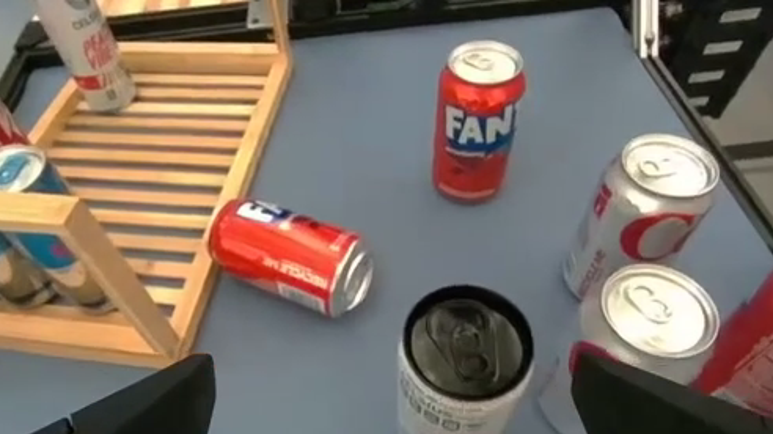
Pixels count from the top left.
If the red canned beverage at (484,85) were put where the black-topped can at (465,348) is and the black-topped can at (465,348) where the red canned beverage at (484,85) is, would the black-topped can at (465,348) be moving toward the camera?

no

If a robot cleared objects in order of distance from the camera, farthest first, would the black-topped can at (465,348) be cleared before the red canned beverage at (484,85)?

no

